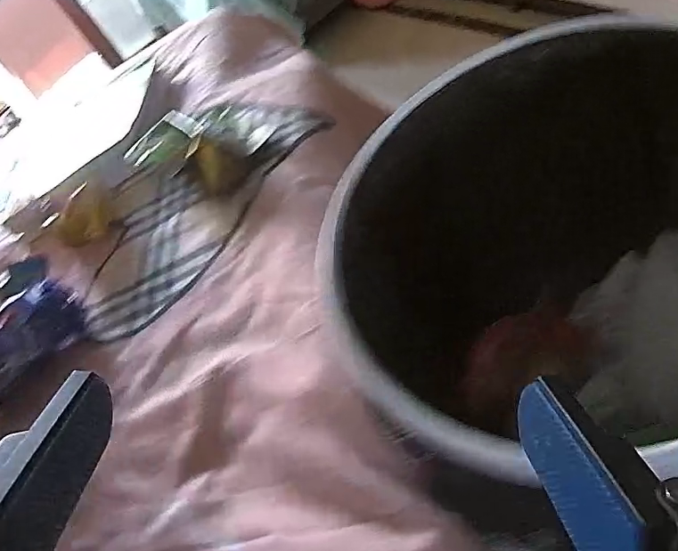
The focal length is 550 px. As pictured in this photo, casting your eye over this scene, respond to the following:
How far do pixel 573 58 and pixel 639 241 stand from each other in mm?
108

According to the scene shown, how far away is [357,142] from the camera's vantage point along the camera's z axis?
1.011 feet

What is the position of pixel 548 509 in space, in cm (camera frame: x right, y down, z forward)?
(5.7, 6.5, 13.3)

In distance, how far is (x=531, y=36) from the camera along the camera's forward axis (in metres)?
0.23

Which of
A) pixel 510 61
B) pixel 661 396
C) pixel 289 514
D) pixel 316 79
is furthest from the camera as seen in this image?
pixel 316 79

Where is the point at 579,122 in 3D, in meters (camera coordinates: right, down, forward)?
(0.119, -0.073, 0.245)

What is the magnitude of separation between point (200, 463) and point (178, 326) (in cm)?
8.3

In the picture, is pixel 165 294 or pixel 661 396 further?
pixel 165 294

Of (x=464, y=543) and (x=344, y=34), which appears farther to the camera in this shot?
(x=344, y=34)

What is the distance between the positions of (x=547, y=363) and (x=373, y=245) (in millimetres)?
109

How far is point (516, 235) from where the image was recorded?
27.1cm

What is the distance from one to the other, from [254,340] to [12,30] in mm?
3797

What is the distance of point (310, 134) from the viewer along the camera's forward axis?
0.31 meters

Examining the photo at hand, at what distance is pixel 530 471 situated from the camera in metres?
0.12

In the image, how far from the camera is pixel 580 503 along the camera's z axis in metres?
0.08

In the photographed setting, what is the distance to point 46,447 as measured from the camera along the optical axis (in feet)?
0.27

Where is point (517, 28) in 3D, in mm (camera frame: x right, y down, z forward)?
(434, -579, 1168)

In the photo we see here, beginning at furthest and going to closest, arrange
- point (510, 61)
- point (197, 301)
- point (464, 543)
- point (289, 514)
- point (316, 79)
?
1. point (316, 79)
2. point (197, 301)
3. point (510, 61)
4. point (289, 514)
5. point (464, 543)

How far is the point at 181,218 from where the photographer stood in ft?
1.08

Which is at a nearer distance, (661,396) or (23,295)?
(661,396)

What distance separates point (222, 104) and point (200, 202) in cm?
10.7

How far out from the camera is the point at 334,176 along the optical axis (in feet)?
0.92

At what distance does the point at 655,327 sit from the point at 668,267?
30mm
